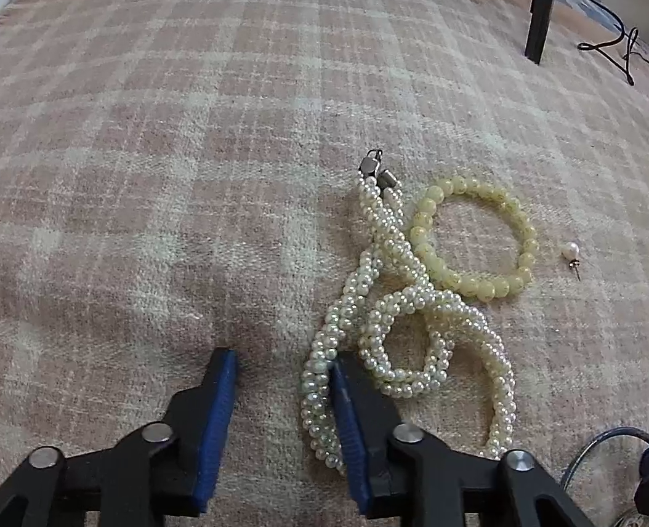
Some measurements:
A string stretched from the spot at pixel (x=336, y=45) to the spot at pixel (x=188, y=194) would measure 13 cm.
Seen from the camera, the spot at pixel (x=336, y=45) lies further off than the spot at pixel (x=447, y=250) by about 5 cm.
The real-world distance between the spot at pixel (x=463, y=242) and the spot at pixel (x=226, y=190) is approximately 10 cm.
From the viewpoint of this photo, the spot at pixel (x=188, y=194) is 13 cm away.
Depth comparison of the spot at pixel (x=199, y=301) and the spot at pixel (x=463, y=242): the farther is the spot at pixel (x=463, y=242).
